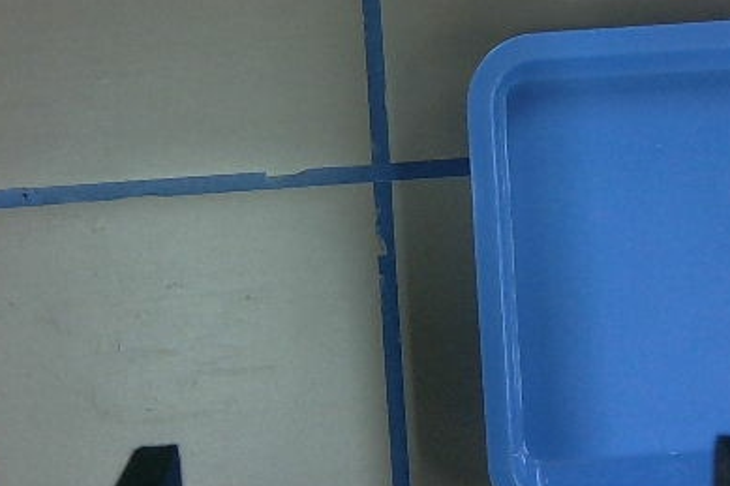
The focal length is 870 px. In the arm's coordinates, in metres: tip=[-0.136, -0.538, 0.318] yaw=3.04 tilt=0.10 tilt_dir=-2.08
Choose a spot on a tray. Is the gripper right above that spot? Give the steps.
Tray: pixel (719, 209)
Going straight down, the gripper lands at: (376, 241)
Gap right in the image ≈ 0.193 m
Gap up in the image ≈ 0.013 m
Image right, in the arm's axes = (cos(yaw), sin(yaw)) = (cos(3.04), sin(3.04)) = (-0.995, 0.101)
Image up, in the arm's axes = (-sin(yaw), cos(yaw)) = (-0.101, -0.995)
Move = gap right * image right + gap up * image up = 0.193 * (-0.995, 0.101) + 0.013 * (-0.101, -0.995) = (-0.193, 0.007) m
New position = tip + move = (-0.136, -0.538) + (-0.193, 0.007) = (-0.329, -0.531) m
Distance to move = sqrt((-0.193)^2 + 0.007^2) = 0.193 m
Lined up (within 0.02 m)? 0.193 >= 0.02, so no
